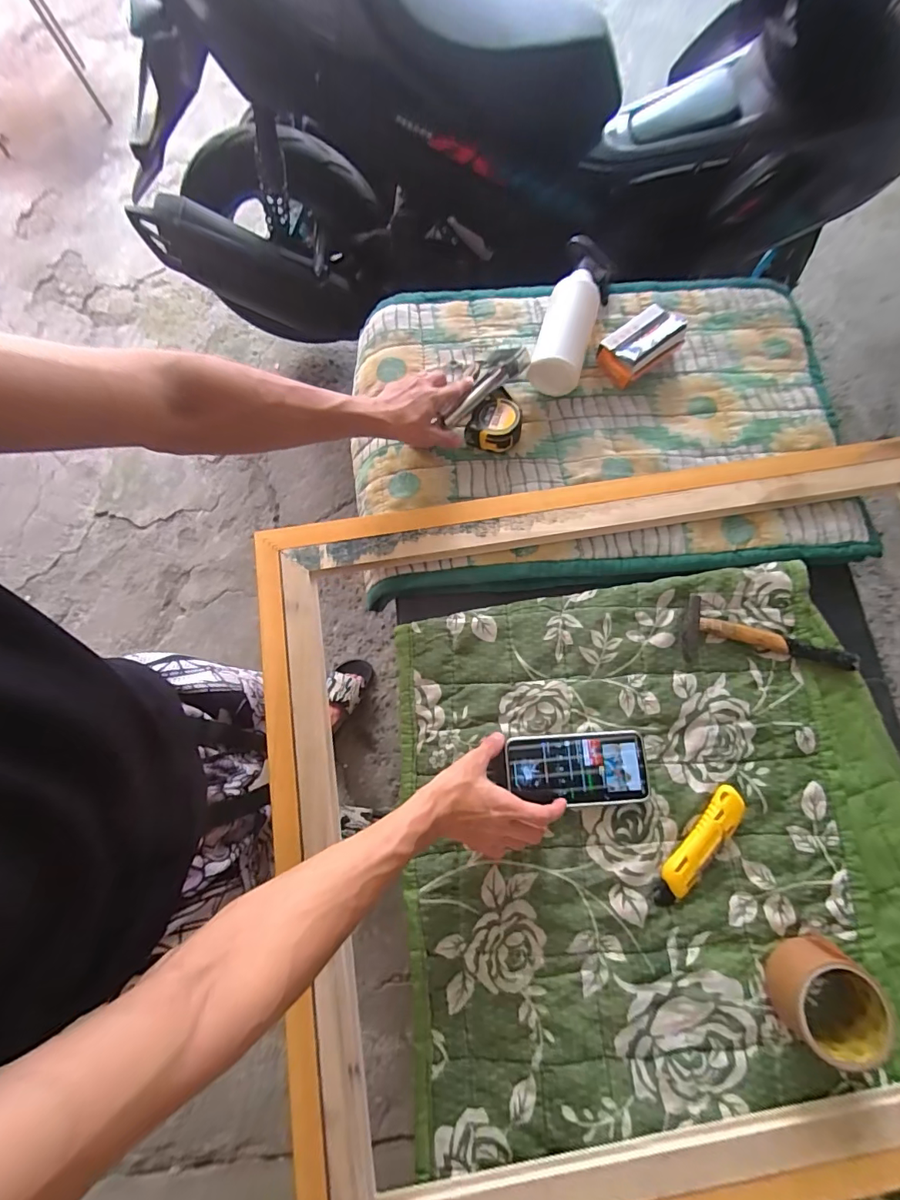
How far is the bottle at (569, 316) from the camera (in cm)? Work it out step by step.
Edge pixels: (595, 244), (543, 395)
True span ≈ 22.5 cm
Span in the image = √((595 - 543)² + (395 - 244)²) = 160 px
Focal length ≈ 470 px
Distance from the camera = focal length · true span / span in the image = 470 · 22.5 / 160 = 66.1 cm
